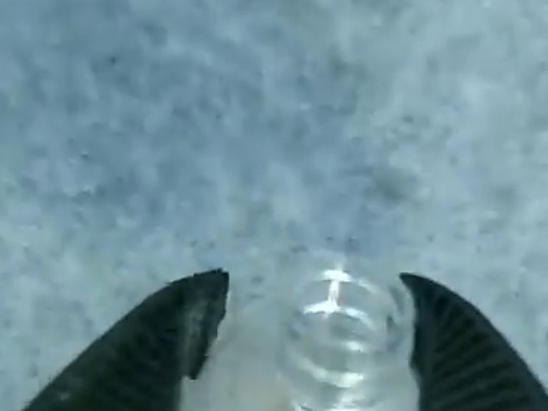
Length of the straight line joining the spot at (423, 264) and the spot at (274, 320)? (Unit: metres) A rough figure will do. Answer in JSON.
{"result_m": 0.03}
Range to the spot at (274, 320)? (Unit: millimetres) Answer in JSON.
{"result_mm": 134}
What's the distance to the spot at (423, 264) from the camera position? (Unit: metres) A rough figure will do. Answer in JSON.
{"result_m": 0.13}
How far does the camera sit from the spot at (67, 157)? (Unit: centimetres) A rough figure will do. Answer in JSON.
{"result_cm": 13}
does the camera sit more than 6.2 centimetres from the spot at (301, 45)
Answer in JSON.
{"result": true}
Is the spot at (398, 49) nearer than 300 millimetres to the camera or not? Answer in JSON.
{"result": true}
